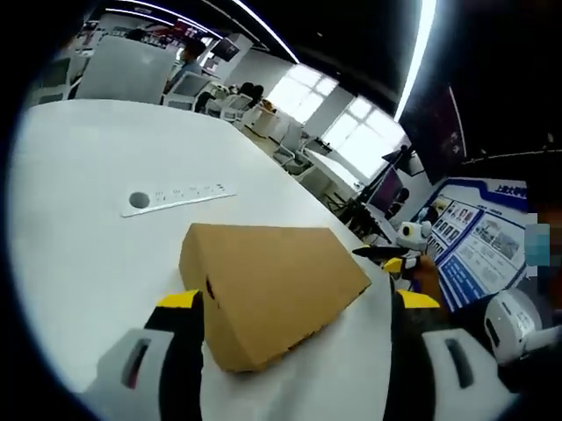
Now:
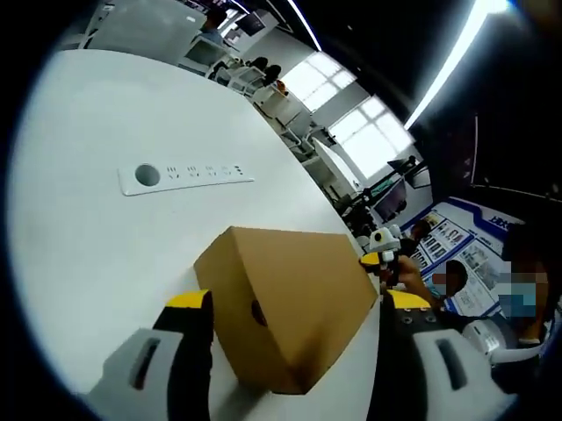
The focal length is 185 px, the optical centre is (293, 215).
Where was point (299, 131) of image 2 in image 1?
[291, 144]
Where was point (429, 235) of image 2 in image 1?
[440, 220]
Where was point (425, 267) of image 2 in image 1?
[441, 252]
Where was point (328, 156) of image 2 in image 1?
[324, 163]
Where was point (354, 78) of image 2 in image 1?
[336, 83]
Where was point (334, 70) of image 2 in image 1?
[315, 79]
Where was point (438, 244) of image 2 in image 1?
[450, 226]
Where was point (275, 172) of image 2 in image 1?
[260, 184]
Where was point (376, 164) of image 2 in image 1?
[374, 162]
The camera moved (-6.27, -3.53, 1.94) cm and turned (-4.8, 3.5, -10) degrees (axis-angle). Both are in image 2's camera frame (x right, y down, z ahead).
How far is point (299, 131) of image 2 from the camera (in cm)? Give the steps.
Same point in image 1: (291, 144)
Lens distortion: too large to triangulate
Depth ≈ 239.3 cm
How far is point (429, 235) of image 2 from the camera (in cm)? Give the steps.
Same point in image 1: (440, 220)
Lens distortion: too large to triangulate
Depth ≈ 284.4 cm
